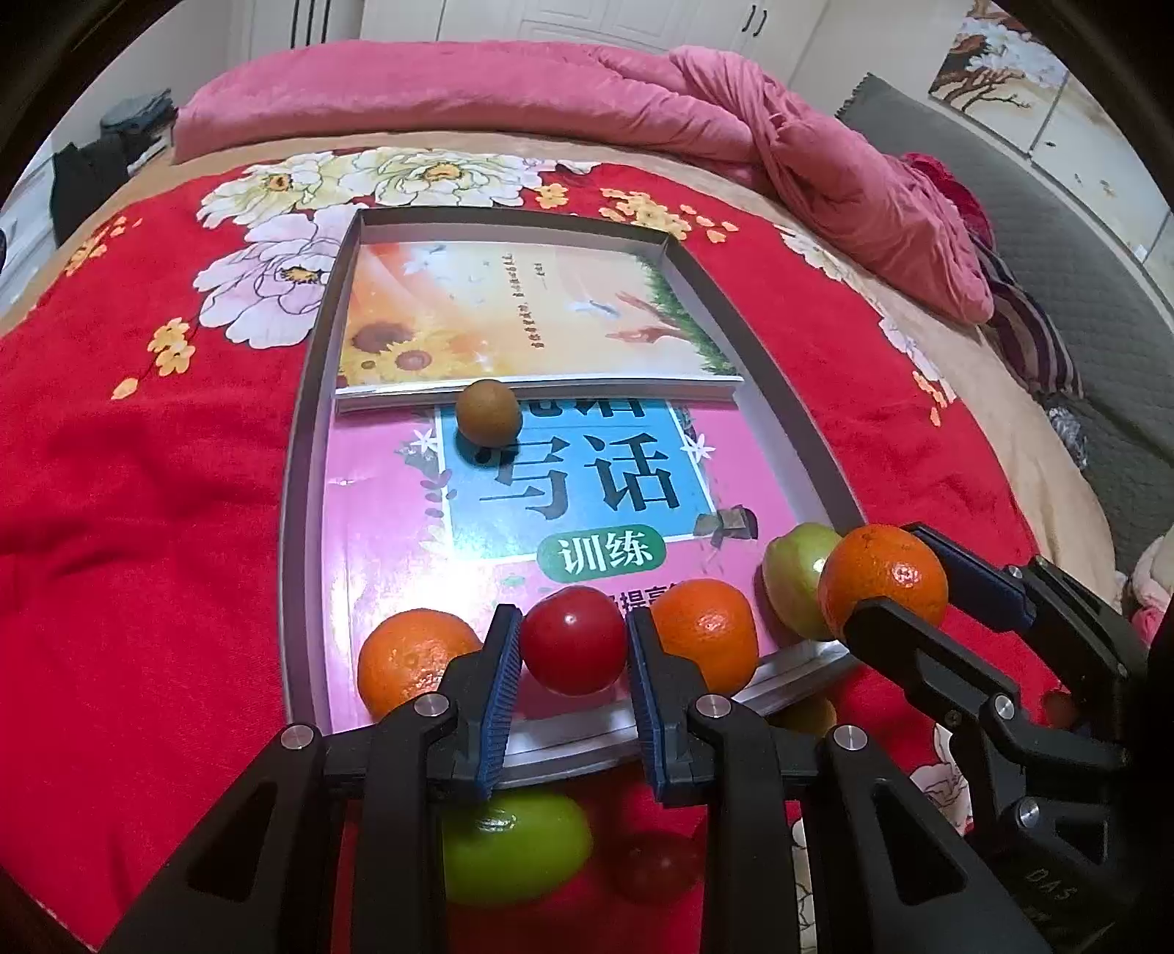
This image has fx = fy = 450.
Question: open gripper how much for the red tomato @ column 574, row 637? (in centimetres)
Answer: Something like 2.8 cm.

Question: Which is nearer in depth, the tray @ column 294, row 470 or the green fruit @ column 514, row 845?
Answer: The green fruit is nearer.

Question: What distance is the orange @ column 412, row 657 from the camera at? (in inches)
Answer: Somewhere near 4.2 in.

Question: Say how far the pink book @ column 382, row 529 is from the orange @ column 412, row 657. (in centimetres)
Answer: roughly 6.2 cm

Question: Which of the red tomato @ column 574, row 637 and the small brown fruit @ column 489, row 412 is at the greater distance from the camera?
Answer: The small brown fruit is the farther one.

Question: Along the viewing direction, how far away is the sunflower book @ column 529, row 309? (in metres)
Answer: It's about 0.225 m away.

